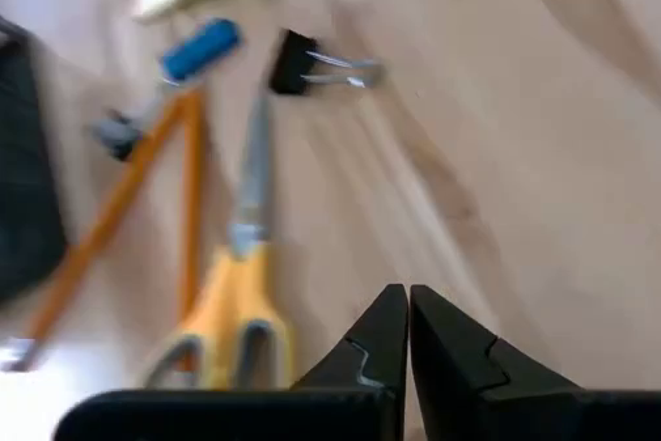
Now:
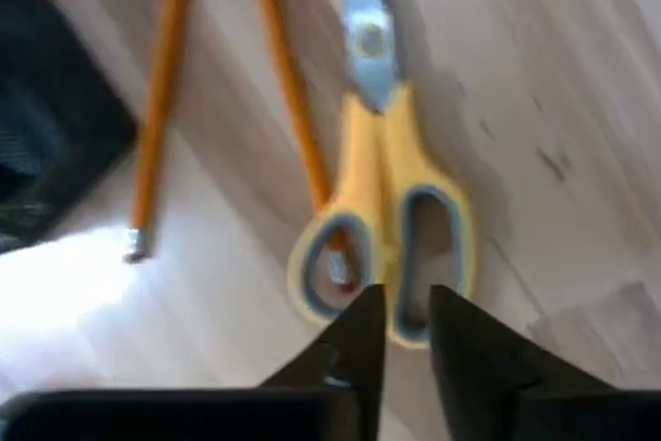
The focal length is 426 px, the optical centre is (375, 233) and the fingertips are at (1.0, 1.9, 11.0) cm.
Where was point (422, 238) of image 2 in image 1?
[256, 366]
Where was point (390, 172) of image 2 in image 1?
[236, 306]
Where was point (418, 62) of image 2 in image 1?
[279, 231]
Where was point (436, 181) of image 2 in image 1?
[270, 318]
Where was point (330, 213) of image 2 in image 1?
[182, 332]
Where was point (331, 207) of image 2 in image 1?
[184, 327]
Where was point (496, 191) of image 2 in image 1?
[319, 338]
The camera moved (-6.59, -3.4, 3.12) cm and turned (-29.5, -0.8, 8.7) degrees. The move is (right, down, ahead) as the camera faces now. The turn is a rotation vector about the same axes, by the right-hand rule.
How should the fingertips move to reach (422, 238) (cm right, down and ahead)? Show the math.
Match in image 1: (256, 366)
Lens distortion: small
Without the rotation = (256, 366) rotated by (29.5, 0.8, -8.7) degrees = (270, 158)
Shift in x = 270 − 422 = -152 px
Pixels from centre = 270 − 375 = -105 px
Depth = (focal length × move right − pixels from centre × move ahead) / shift = (426 × (-6.59) − (-105) × 3.12) / (-152) = (-2807.34 − (-327.6)) / (-152) = -2479.74 / (-152) = 16.3 cm
Right of the camera = (x − centre x) × depth / focal length = (422 − 375) × 16.3 / 426 = 1.8 cm
Down from the camera = (y − centre y) × depth / focal length = (238 − 233) × 16.3 / 426 = 0.2 cm
Offset = (right, down, depth) − fingertips = (1.8, 0.2, 16.3) − (1.0, 1.9, 11.0) = (0.8, -1.7, 5.3) cm
Between the fingers? no
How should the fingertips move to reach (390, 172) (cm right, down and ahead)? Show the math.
Match in image 1: (236, 306)
Lens distortion: small
Without the rotation = (236, 306) rotated by (29.5, 0.8, -8.7) degrees = (234, 102)
Shift in x = 234 − 390 = -156 px
Pixels from centre = 234 − 375 = -141 px
Depth = (focal length × move right − pixels from centre × move ahead) / shift = (426 × (-6.59) − (-141) × 3.12) / (-156) = (-2807.34 − (-439.92)) / (-156) = -2367.42 / (-156) = 15.2 cm
Right of the camera = (x − centre x) × depth / focal length = (390 − 375) × 15.2 / 426 = 0.5 cm
Down from the camera = (y − centre y) × depth / focal length = (172 − 233) × 15.2 / 426 = -2.2 cm
Offset = (right, down, depth) − fingertips = (0.5, -2.2, 15.2) − (1.0, 1.9, 11.0) = (-0.5, -4.1, 4.2) cm
Between the fingers? no
